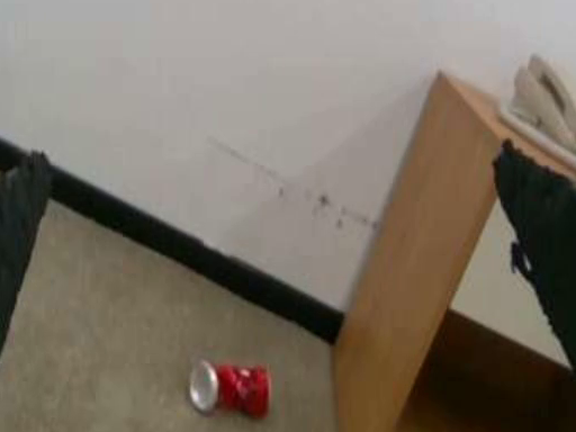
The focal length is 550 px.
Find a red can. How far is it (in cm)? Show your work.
Pixel: (217, 386)
Opposite edges: (189, 385), (269, 393)
Apparent span = √((269 − 189)² + (393 − 385)²) = 80 px
Physical span ≈ 12.1 cm
Depth = focal length × physical span ÷ apparent span = 550 × 12.1 ÷ 80 = 83.2 cm
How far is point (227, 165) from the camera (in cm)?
98.8
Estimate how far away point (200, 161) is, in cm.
99.2
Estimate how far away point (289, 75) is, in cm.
93.2
